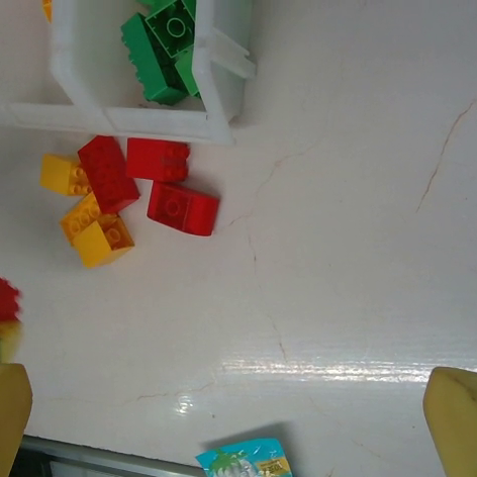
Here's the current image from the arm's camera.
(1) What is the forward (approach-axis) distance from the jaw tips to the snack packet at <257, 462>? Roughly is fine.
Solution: Close to 14 cm.
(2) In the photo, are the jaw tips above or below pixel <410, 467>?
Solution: In the photo, the jaw tips are above pixel <410, 467>.
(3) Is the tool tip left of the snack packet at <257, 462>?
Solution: yes
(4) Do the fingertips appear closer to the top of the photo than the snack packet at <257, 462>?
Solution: Yes.
